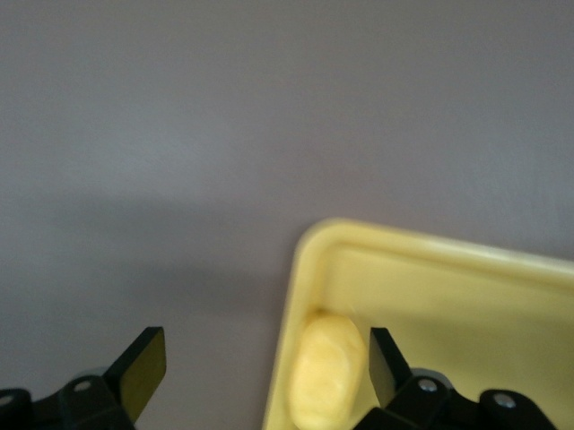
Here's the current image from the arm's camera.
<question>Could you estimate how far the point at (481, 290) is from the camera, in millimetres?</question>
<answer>It's about 293 mm away.</answer>
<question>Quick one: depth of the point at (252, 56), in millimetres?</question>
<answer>The point at (252, 56) sits about 319 mm away.</answer>
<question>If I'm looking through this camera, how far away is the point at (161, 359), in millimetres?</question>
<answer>Depth: 149 mm.</answer>
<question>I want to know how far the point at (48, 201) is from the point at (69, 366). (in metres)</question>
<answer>It comes to 0.177 m.</answer>
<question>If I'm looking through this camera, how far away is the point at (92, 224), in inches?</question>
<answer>It's 13.9 in away.</answer>
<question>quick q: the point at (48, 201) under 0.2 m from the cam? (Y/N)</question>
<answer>N</answer>
